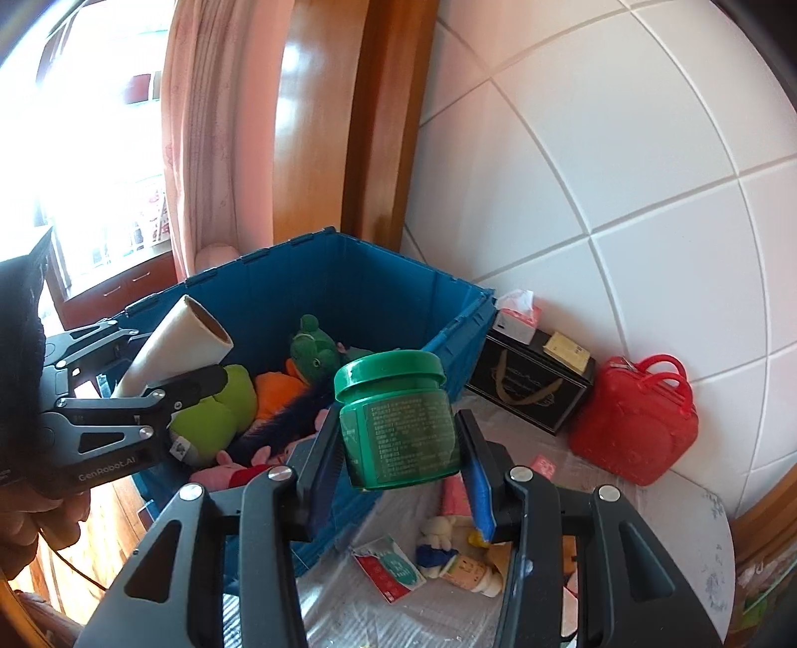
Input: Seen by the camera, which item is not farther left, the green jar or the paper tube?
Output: the green jar
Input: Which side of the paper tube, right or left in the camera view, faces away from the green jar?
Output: left
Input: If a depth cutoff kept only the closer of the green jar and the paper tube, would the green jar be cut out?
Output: no
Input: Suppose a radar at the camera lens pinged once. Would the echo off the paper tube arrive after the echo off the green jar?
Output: yes
